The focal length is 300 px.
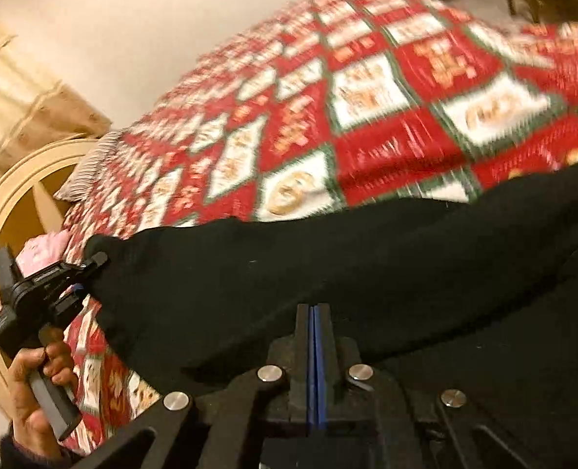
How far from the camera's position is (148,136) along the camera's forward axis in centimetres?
93.7

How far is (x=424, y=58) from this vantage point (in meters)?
0.261

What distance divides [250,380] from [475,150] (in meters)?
0.191

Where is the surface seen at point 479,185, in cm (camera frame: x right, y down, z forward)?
(11.5, -3.0, 15.5)

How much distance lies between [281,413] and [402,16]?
1.669 feet

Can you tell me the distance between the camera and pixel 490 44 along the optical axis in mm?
207

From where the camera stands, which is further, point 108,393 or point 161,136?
point 161,136

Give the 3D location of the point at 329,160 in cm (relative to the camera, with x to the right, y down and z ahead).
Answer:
(3.5, -6.4, 25.4)

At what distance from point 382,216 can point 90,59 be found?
8.431 feet

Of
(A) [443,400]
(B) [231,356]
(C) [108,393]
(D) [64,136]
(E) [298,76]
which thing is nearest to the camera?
(A) [443,400]

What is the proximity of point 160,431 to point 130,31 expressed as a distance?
2515 mm

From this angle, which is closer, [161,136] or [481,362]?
[481,362]

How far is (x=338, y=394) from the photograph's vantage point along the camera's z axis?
72 mm

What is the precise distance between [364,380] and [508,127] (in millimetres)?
190

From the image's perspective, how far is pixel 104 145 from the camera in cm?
152.4

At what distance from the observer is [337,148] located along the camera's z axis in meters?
0.258

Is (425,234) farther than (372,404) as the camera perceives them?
Yes

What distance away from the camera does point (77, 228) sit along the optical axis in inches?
38.26

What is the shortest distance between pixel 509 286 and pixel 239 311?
0.566 feet

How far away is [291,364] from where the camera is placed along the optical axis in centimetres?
8.6

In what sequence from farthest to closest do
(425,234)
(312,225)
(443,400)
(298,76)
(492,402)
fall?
(298,76), (312,225), (425,234), (492,402), (443,400)

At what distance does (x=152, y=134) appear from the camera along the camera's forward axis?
89.2 cm

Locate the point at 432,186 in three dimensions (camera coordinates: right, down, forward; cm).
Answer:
(9.2, -3.1, 17.7)
